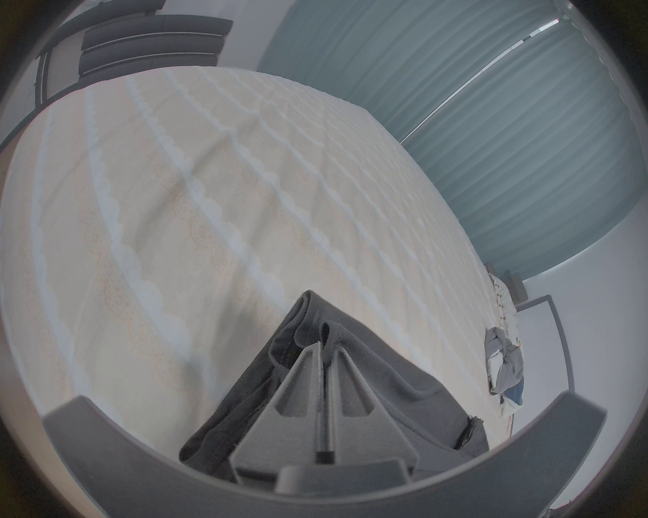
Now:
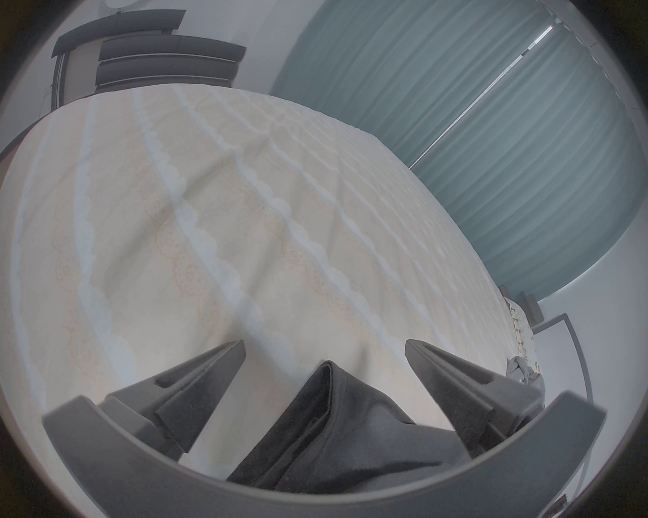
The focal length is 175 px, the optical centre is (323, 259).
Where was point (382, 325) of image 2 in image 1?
[356, 276]
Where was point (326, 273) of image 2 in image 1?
[309, 232]
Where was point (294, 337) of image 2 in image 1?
[284, 278]
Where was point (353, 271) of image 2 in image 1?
[333, 232]
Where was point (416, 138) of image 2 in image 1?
[408, 113]
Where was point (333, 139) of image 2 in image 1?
[321, 115]
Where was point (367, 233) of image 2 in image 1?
[347, 202]
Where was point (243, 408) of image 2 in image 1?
[246, 330]
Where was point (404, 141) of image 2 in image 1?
[396, 115]
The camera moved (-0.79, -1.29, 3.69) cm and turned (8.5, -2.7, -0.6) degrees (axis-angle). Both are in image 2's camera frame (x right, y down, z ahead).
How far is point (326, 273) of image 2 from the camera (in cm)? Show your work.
Same point in image 1: (309, 232)
Lens distortion: small
With the camera's turn undone = (309, 232) rotated by (-8.5, 2.7, 0.6) degrees = (318, 258)
Shift in y = 258 - 273 = -15 px
Pixels from centre = 258 - 259 = -1 px
Depth = (focal length * move down - pixels from centre * move ahead) / shift = (175 * (-1.29) - (-1) * 3.69) / (-15) = (-225.75 - (-3.69)) / (-15) = -222.06 / (-15) = 14.8 cm
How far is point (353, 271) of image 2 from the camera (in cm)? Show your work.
Same point in image 1: (333, 232)
Lens distortion: small
With the camera's turn undone = (333, 232) rotated by (-8.5, 2.7, 0.6) degrees = (341, 258)
Shift in y = 258 - 271 = -13 px
Pixels from centre = 258 - 259 = -1 px
Depth = (focal length * move down - pixels from centre * move ahead) / shift = (175 * (-1.29) - (-1) * 3.69) / (-13) = (-225.75 - (-3.69)) / (-13) = -222.06 / (-13) = 17.1 cm
